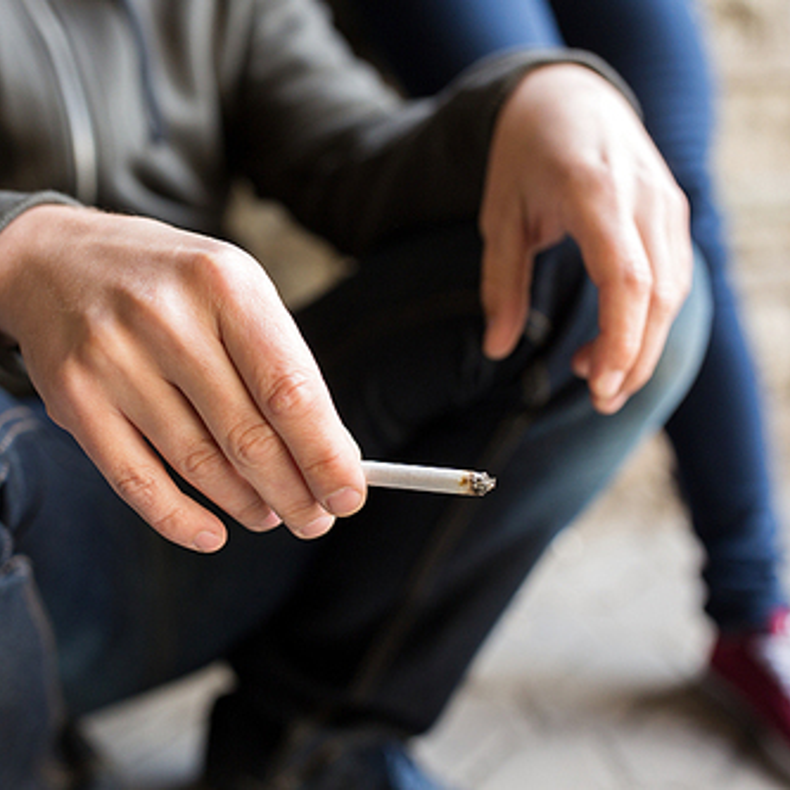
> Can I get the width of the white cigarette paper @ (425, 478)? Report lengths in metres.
0.009 m
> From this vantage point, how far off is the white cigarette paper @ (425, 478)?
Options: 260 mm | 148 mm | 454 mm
454 mm
